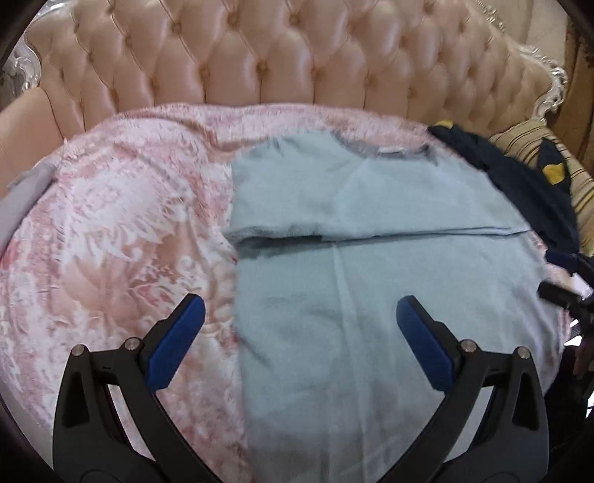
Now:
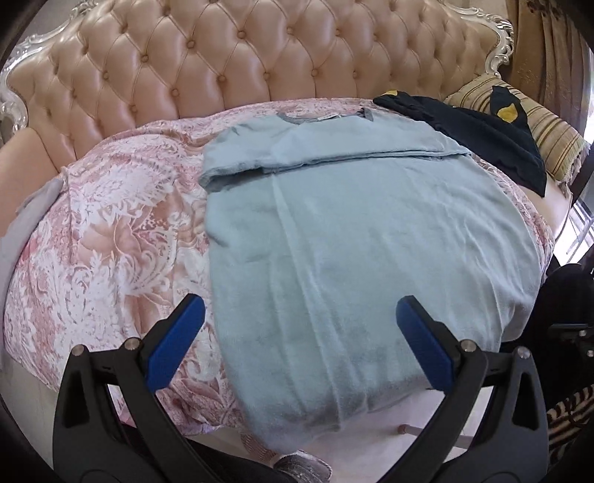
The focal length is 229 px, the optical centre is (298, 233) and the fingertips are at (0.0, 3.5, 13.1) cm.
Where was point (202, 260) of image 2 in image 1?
[228, 365]
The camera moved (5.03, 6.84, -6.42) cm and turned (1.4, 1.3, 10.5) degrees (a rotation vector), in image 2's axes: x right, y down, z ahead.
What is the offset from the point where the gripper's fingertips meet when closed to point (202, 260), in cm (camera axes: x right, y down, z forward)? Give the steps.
In image 1: (228, 365)
Lens distortion: too large to triangulate
Depth by eye ≈ 17.9 cm
Right of the camera ≈ -8.1 cm
Down from the camera ≈ 2.3 cm
Offset = (right, down, depth) − fingertips = (-8.1, 2.3, 17.9) − (0.0, 3.5, 13.1) = (-8.1, -1.2, 4.8) cm
Would closing now pinch that exact spot? no
